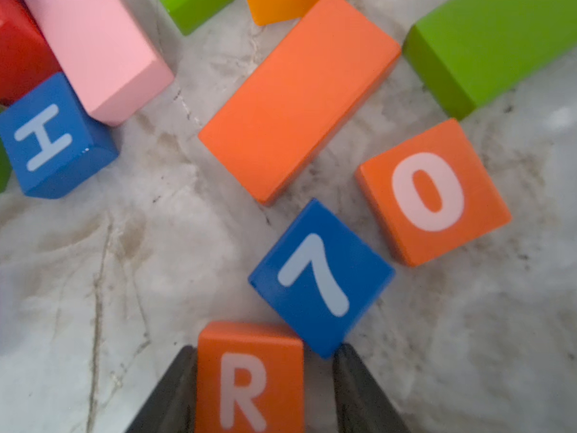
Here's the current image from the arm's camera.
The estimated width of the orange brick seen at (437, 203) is 30 millimeters.
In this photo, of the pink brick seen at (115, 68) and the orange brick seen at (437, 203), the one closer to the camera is the orange brick.
